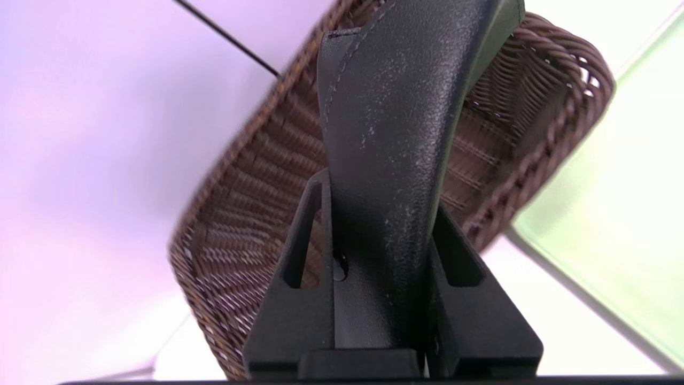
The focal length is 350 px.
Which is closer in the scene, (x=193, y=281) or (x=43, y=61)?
(x=43, y=61)

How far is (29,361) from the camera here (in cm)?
33.3

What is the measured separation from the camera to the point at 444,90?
0.07 metres

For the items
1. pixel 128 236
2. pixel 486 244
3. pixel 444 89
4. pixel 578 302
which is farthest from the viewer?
pixel 128 236

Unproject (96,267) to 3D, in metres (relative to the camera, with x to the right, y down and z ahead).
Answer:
(-0.220, 0.065, 0.306)

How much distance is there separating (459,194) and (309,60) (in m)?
0.16

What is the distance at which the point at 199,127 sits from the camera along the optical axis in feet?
0.91

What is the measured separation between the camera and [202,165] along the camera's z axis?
0.30 meters

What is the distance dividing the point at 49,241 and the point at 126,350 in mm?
197

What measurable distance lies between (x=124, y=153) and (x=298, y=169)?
0.471 ft

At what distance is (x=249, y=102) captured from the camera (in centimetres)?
28.8

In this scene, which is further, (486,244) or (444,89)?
(486,244)

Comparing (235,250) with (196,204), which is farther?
(235,250)

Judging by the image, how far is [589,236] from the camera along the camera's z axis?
23.6cm

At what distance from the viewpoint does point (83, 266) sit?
299mm

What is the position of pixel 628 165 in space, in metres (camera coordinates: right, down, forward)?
(0.196, -0.020, 0.233)

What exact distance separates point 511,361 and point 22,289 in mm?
371

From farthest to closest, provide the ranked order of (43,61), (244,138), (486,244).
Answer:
(244,138), (43,61), (486,244)

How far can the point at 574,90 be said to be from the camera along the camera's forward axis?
0.17 meters

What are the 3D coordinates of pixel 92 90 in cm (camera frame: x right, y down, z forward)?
(-16.3, -6.8, 22.3)

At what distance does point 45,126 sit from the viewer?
0.22 m

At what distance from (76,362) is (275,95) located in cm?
36.3

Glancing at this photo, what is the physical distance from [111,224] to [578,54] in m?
0.35
